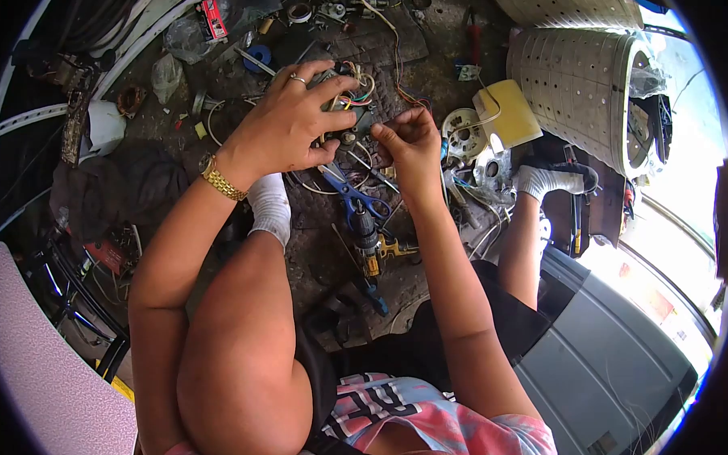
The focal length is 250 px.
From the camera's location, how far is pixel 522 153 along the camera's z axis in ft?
1.899

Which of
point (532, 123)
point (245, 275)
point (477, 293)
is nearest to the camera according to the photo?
point (245, 275)

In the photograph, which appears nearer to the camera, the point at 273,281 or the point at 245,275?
the point at 245,275

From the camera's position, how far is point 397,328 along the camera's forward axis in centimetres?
75.8

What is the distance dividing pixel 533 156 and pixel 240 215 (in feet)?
2.604

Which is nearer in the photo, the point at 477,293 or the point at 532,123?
the point at 477,293

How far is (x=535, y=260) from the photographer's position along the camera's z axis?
44.5cm

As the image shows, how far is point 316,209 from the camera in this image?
53.1cm

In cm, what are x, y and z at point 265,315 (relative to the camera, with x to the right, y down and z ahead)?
(-8.9, 8.1, 20.4)

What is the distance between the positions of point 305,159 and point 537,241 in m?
0.508

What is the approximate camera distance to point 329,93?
21.8cm

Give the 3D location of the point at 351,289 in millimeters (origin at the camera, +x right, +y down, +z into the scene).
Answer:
(-30, 156, 614)

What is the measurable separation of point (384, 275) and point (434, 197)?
419mm

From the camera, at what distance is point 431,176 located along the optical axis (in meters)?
0.275

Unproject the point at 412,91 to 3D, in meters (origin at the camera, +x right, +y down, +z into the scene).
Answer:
(0.106, -0.288, 0.464)

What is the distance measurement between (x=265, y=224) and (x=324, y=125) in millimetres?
227

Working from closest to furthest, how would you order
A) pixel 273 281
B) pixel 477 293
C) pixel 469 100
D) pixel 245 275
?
pixel 245 275 → pixel 273 281 → pixel 477 293 → pixel 469 100

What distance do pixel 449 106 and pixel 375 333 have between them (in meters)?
0.684

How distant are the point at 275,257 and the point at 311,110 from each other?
0.210 meters

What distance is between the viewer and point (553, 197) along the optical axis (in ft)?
2.069

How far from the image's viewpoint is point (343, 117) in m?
0.235

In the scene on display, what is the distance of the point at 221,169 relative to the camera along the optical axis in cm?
20.9

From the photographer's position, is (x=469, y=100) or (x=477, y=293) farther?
(x=469, y=100)
